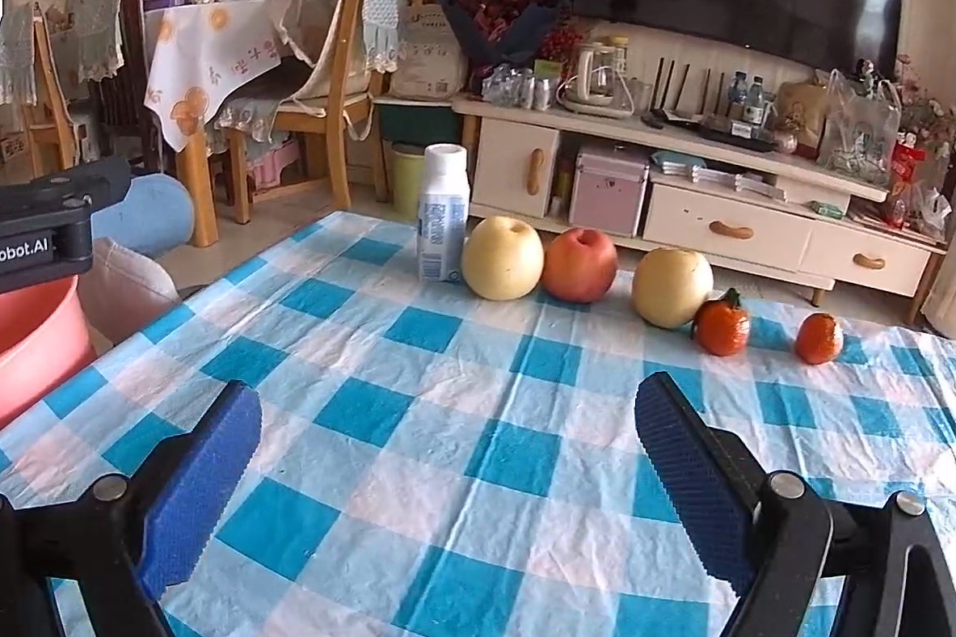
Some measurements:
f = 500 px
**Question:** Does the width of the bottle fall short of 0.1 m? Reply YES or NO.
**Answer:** YES

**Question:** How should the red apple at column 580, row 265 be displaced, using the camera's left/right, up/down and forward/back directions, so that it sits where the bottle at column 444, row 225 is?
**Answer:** Left 0.128 m; up 0.039 m; forward 0.022 m

